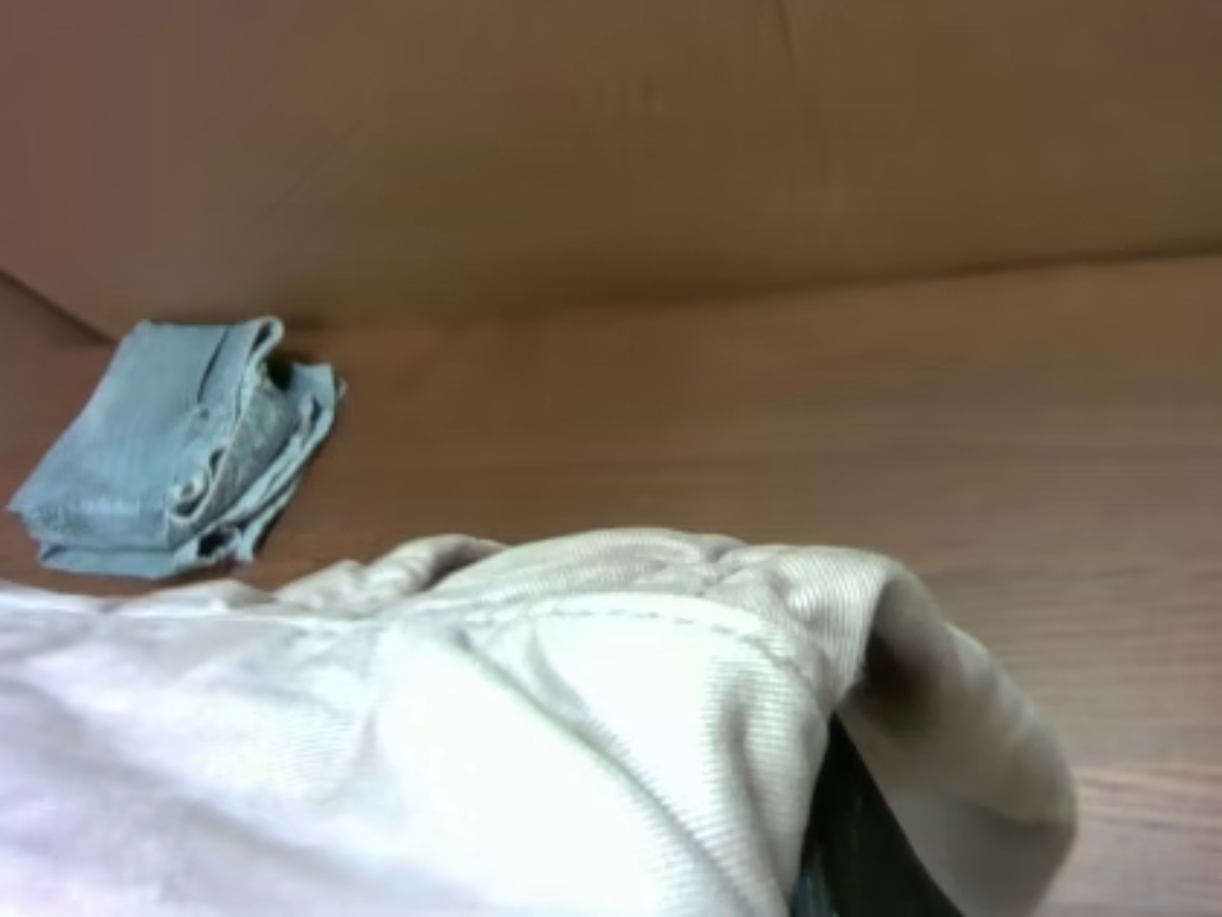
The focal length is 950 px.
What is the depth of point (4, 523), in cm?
90.8
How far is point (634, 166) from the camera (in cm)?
69.2
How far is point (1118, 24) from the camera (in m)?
0.55
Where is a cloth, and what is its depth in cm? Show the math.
Position in the image: (163, 483)
Edge pixels: (101, 574), (274, 323)
Size in pixels = sqrt((274 - 101)^2 + (574 - 323)^2) = 305 px
Actual size ≈ 26.4 cm
Distance = focal length * actual size / size in pixels = 950 * 26.4 / 305 = 82.2 cm
